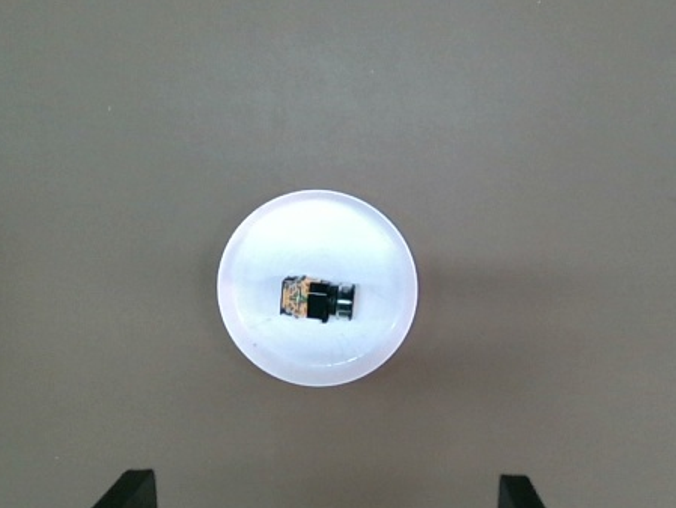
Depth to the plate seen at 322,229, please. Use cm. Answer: About 54.9 cm.
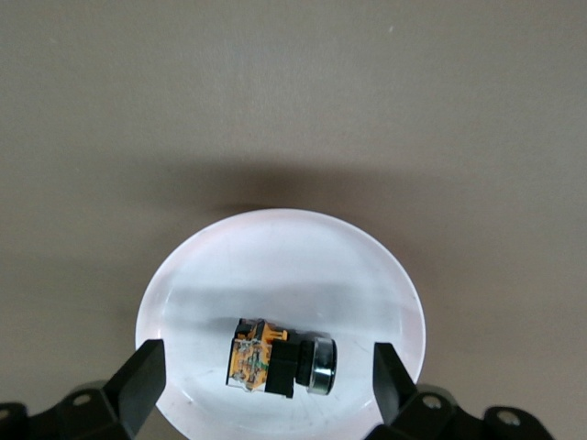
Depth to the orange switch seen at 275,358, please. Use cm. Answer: About 21.5 cm.
